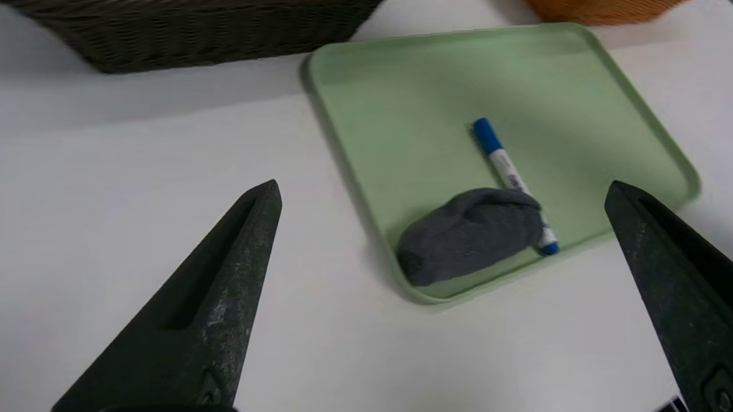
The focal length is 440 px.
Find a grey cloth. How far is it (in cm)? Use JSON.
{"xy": [479, 230], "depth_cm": 32.6}
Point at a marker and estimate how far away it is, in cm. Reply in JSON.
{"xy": [548, 245], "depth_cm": 37.8}
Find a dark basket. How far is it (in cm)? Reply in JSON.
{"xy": [142, 17], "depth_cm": 29.4}
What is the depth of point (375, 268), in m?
0.34
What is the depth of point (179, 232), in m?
0.31
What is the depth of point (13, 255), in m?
0.28
